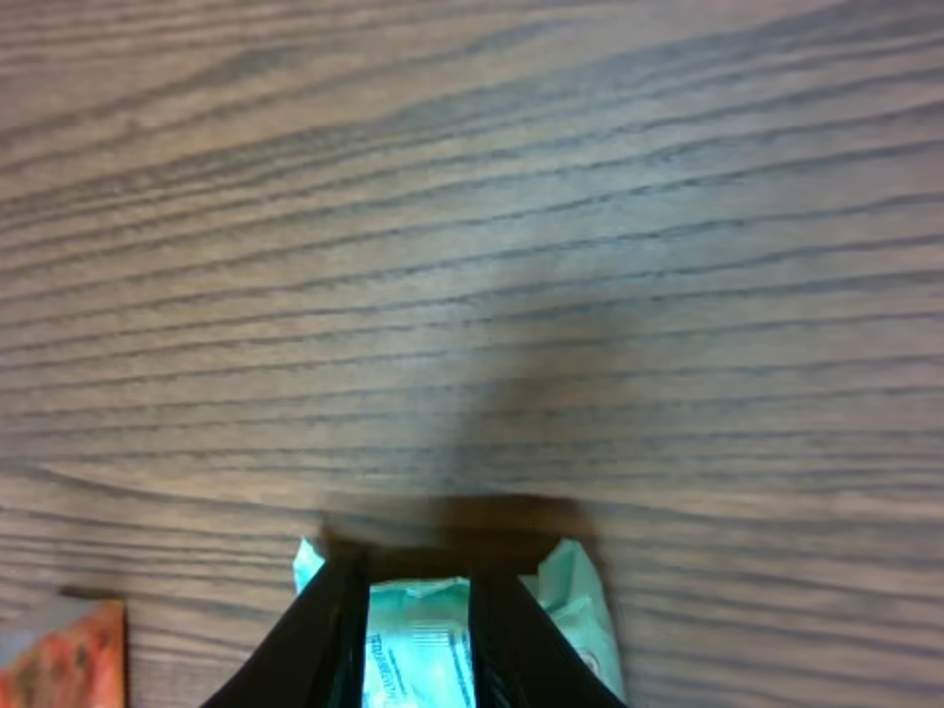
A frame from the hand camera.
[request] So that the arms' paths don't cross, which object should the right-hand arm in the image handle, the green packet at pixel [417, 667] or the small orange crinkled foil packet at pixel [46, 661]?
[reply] the green packet
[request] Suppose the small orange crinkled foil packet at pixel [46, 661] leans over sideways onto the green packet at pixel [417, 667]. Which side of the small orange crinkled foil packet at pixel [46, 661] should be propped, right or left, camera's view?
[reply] right
